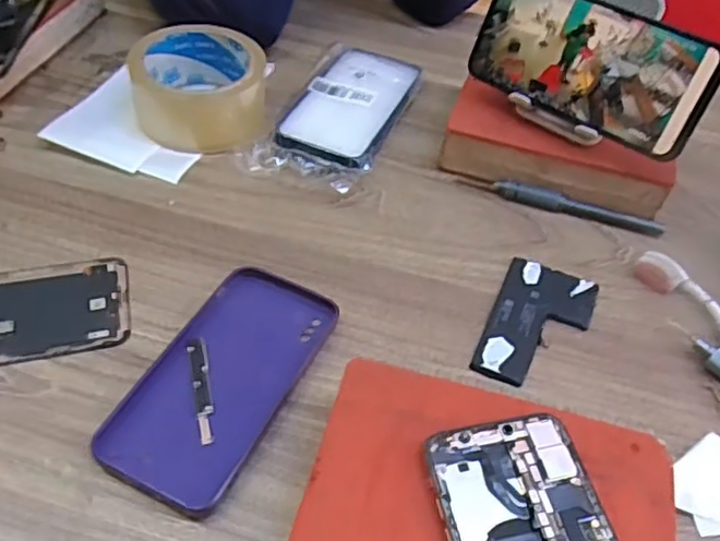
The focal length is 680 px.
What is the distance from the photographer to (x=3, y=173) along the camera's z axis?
18.45 inches

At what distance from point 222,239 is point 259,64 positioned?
147 mm

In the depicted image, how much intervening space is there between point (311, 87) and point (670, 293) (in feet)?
1.005

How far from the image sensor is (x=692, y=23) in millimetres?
1039

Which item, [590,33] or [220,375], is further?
[590,33]

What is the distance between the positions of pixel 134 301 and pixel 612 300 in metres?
0.297

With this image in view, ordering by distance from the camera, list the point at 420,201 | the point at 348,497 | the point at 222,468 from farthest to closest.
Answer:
1. the point at 420,201
2. the point at 222,468
3. the point at 348,497

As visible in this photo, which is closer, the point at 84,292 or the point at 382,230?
the point at 84,292

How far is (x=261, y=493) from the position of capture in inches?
13.19

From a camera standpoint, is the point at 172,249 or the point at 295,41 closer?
the point at 172,249

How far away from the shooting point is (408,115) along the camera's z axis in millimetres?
541

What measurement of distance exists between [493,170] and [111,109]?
284 millimetres

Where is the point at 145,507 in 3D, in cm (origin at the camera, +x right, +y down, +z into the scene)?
(-10.3, 11.4, 32.6)

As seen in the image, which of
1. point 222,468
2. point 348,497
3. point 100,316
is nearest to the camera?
point 348,497

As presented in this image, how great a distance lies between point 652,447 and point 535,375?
8.1cm

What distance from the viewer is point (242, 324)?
0.393 meters

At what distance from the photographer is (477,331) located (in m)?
0.407

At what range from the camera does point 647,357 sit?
1.328 feet

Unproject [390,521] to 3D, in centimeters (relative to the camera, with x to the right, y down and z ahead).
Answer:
(1.3, 10.9, 29.3)

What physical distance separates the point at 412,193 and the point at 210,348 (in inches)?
7.56

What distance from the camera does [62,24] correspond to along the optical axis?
0.563m

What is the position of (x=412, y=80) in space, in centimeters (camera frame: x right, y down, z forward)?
(4.4, -15.7, 55.9)

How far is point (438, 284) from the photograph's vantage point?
43.3cm
